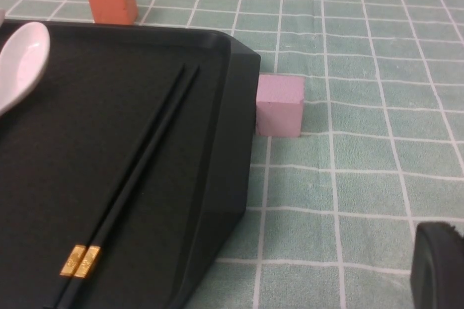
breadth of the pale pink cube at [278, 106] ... 3 cm
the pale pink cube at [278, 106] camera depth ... 33 cm
